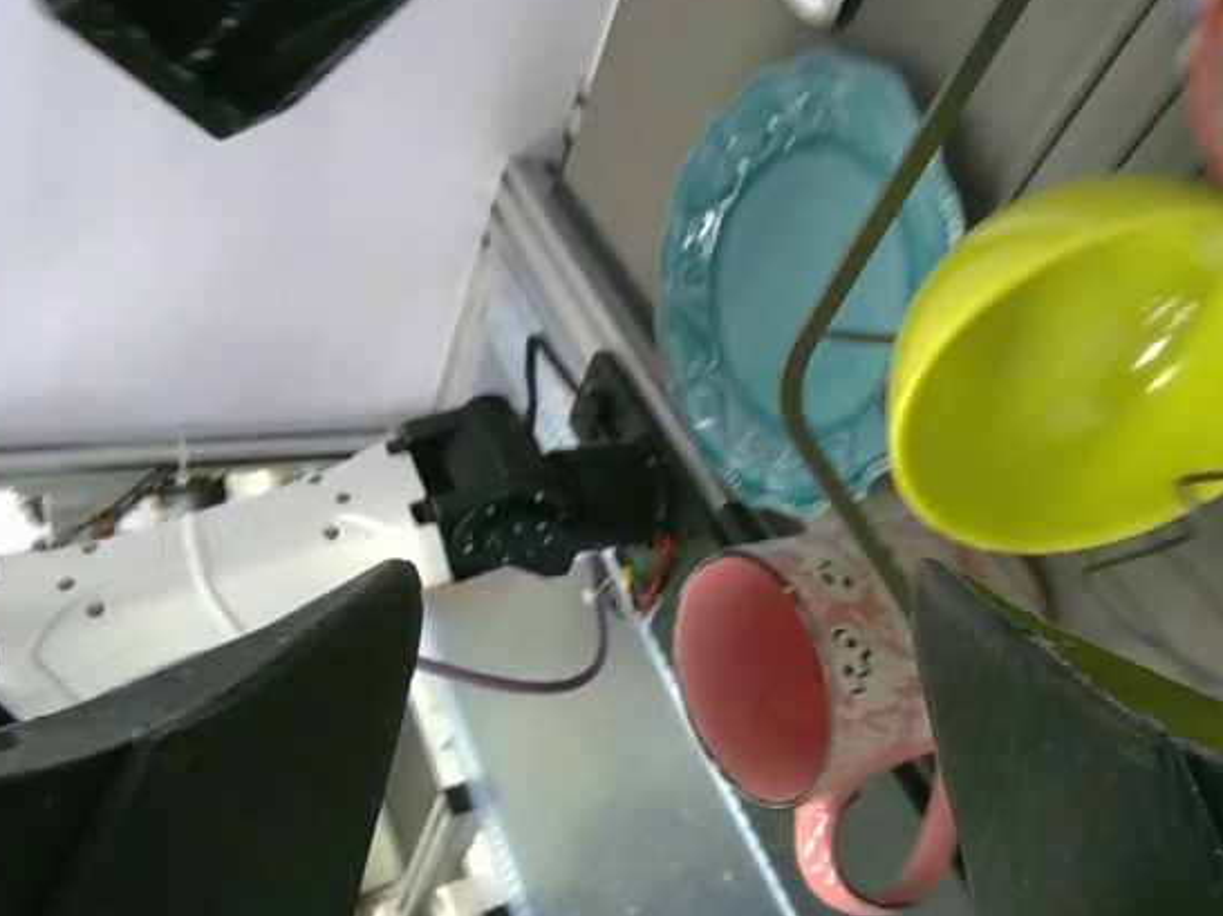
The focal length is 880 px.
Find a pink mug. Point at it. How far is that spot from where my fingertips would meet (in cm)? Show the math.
Where the fingertips would meet: pixel (665, 577), depth ≈ 14.9 cm
Pink mug: pixel (794, 657), depth ≈ 33.5 cm
Ahead = object depth − fingertip depth = 33.5 − 14.9 = 18.6 cm
Right of the fingertips ≈ 4.4 cm
Down from the fingertips ≈ 5.6 cm
Straight-line distance = √(ahead² + right² + down²) = √(18.6² + 4.4² + 5.6²) = 19.9 cm
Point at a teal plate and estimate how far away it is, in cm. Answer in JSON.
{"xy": [789, 169], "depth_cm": 41.3}
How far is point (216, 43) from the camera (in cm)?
19.0
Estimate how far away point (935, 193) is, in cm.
32.8
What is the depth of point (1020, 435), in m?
0.25
